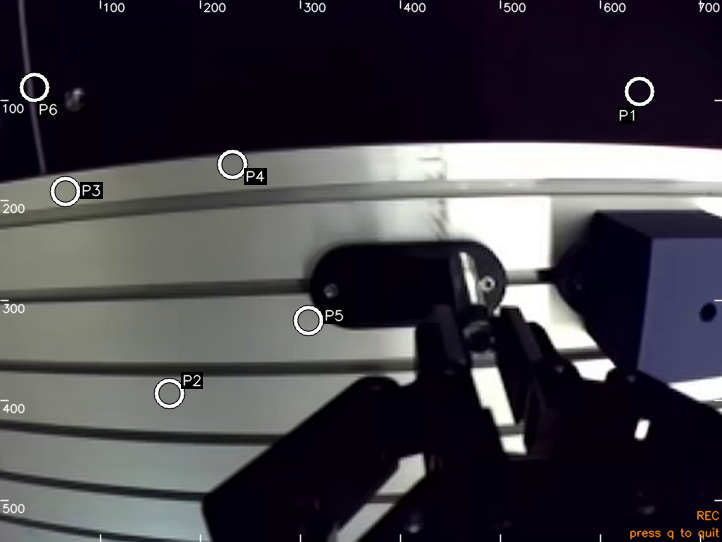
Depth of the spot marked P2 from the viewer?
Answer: roughly 32.4 cm
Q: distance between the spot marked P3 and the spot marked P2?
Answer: roughly 13.8 cm
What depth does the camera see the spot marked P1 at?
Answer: roughly 26.7 cm
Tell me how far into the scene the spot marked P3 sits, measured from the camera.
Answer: roughly 28.9 cm
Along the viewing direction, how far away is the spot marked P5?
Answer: roughly 30.7 cm
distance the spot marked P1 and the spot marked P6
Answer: roughly 34.9 cm
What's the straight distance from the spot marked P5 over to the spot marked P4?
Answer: roughly 9.5 cm
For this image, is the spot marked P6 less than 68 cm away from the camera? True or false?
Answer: true
